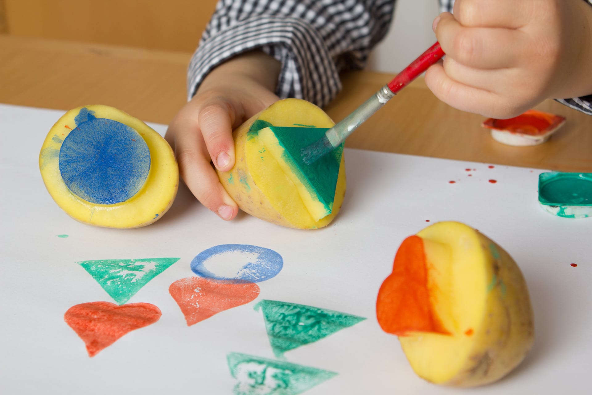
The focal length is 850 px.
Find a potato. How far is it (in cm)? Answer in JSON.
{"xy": [457, 306], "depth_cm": 33.7}
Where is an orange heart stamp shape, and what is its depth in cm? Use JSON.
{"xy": [108, 321], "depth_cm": 38.6}
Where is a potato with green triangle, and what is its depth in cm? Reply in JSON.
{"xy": [284, 167], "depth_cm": 43.0}
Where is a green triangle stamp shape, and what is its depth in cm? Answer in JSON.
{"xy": [301, 324], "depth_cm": 38.4}
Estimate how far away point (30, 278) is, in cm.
41.4
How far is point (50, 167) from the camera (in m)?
0.44
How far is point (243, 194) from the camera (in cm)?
43.9
